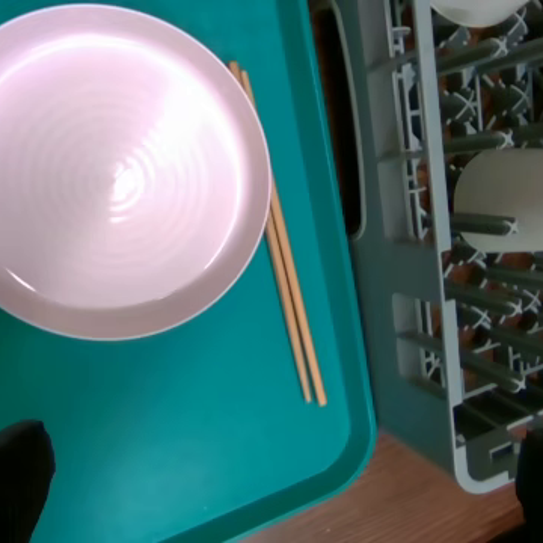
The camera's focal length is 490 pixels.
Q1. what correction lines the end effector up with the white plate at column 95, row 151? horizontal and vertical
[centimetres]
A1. left: 11.2, up: 1.1

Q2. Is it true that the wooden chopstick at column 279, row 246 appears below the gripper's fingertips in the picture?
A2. no

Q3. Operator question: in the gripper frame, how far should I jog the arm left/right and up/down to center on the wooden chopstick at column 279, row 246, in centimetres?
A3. left: 0.5, down: 5.9

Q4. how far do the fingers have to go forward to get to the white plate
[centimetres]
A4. 21.7

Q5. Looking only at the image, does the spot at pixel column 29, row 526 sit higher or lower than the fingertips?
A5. lower

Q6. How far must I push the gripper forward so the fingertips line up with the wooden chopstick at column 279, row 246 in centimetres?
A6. 24.0

